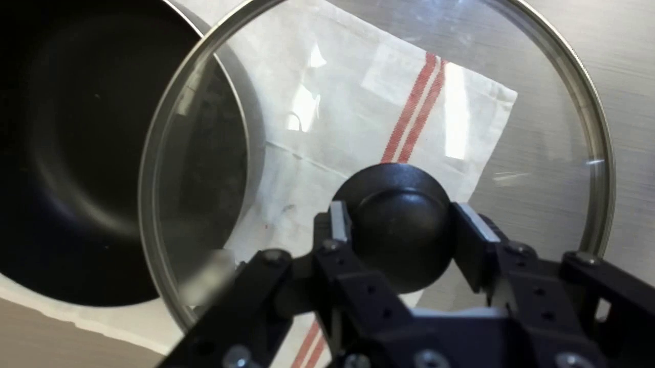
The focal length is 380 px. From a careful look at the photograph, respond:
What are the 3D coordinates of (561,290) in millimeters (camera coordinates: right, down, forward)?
(60, 27, 97)

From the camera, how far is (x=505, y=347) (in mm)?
86

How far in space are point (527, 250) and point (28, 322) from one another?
0.522 meters

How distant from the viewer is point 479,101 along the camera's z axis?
1.119 ft

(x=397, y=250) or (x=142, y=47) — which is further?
(x=142, y=47)

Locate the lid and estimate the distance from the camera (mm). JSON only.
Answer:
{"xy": [332, 102], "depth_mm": 348}

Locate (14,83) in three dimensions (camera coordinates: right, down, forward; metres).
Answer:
(-0.283, -0.092, 0.338)

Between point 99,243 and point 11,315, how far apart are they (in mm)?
164

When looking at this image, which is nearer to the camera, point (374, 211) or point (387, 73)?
point (374, 211)

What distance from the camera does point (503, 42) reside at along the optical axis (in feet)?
1.084

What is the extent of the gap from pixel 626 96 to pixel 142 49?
43.7 cm

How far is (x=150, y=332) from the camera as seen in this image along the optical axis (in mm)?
420

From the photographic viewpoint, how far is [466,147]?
1.155ft

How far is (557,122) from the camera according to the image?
1.132ft

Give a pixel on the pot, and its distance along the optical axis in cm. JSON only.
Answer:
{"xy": [87, 153], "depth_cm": 36.8}

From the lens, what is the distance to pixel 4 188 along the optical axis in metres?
0.340

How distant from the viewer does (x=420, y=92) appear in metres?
0.341

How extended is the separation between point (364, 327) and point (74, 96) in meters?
0.385
